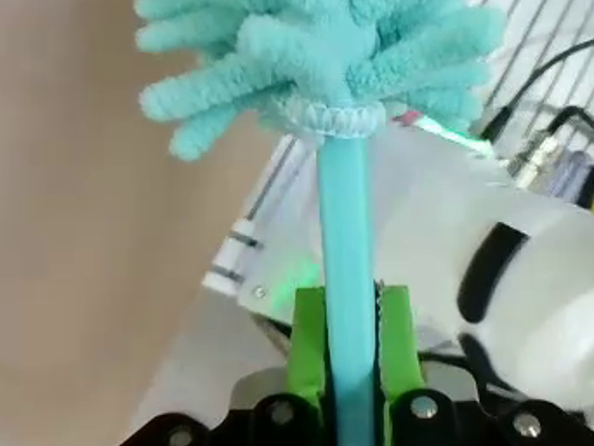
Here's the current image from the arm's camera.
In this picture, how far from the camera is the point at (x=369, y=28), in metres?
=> 0.10 m
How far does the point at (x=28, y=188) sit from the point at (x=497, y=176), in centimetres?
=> 28 cm
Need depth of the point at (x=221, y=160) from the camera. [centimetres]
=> 29 cm
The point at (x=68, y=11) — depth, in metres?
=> 0.24 m
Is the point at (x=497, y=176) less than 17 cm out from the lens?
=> No
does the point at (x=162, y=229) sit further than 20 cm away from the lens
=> Yes
